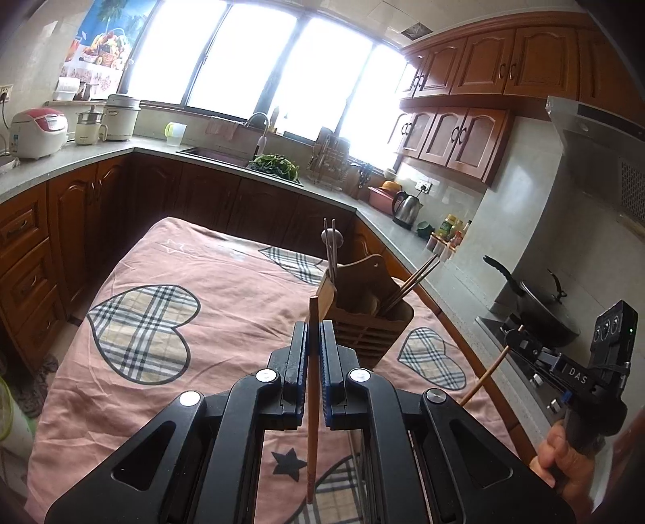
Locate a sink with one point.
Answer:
[225, 157]

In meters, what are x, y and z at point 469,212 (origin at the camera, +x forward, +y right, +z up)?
(1.247, 0.948, 0.310)

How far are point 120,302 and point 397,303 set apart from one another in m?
0.458

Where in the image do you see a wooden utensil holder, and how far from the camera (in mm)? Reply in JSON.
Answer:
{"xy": [369, 319], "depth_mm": 349}

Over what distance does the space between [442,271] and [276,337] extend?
888 millimetres

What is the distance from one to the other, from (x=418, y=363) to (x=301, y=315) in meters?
0.271

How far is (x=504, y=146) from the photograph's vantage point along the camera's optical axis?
2.618 feet

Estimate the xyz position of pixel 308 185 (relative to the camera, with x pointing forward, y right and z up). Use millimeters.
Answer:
(1522, -14, 498)

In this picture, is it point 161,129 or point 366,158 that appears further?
point 366,158

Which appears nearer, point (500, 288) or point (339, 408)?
point (339, 408)

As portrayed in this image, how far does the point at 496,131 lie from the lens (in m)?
0.801

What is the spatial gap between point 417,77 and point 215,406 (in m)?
2.007

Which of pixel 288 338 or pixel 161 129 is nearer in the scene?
pixel 288 338

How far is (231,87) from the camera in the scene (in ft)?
5.199

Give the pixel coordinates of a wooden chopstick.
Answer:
(313, 403)

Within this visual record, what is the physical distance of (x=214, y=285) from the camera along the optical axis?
451mm

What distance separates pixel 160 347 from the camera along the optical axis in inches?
11.02

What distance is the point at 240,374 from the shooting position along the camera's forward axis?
1.009 ft

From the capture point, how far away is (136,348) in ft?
0.846

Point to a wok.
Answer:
(540,306)

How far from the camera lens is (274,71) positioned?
5.118 feet
